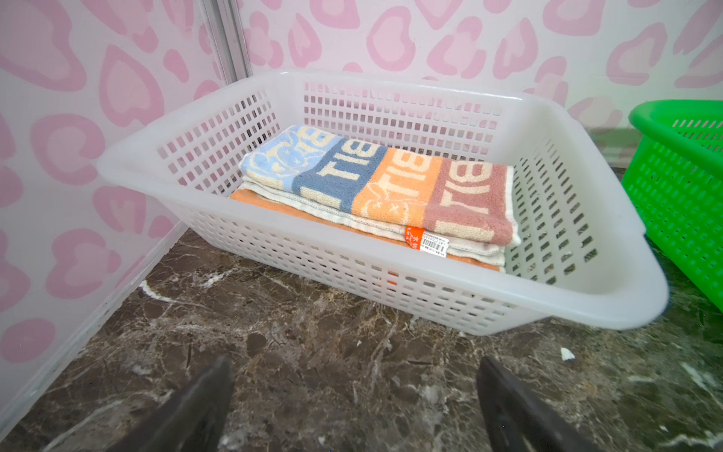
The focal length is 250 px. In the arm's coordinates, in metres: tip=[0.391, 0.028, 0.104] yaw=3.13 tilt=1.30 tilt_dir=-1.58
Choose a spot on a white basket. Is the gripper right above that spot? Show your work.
White basket: at (583, 270)
Going straight down, the gripper lands at: (349, 435)
Error right in the picture ≈ 0.130 m
Error up in the picture ≈ 0.052 m
Picture right, in the arm's axes = (cos(yaw), sin(yaw)) = (cos(3.13), sin(3.13)) = (-1.000, 0.012)
Picture up, in the arm's axes = (-sin(yaw), cos(yaw)) = (-0.012, -1.000)
Move = error right × picture right + error up × picture up = 0.130 × (-1.000, 0.012) + 0.052 × (-0.012, -1.000) = (-0.131, -0.050) m
Target = tip + move = (0.391, 0.028) + (-0.131, -0.050) = (0.260, -0.022) m
Distance to move = √((-0.131)² + (-0.050)²) = 0.140 m
Lined up (within 0.02 m)? 0.140 ≥ 0.02, so no
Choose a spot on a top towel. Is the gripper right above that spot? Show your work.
Top towel: at (448, 196)
Going straight down, the gripper lands at: (349, 435)
Error right in the picture ≈ 0.095 m
Error up in the picture ≈ 0.161 m
Picture right, in the arm's axes = (cos(yaw), sin(yaw)) = (cos(3.13), sin(3.13)) = (-1.000, 0.012)
Picture up, in the arm's axes = (-sin(yaw), cos(yaw)) = (-0.012, -1.000)
Move = error right × picture right + error up × picture up = 0.095 × (-1.000, 0.012) + 0.161 × (-0.012, -1.000) = (-0.097, -0.160) m
Target = tip + move = (0.391, 0.028) + (-0.097, -0.160) = (0.294, -0.132) m
Distance to move = √((-0.097)² + (-0.160)²) = 0.187 m
Lined up (within 0.02 m)? 0.187 ≥ 0.02, so no
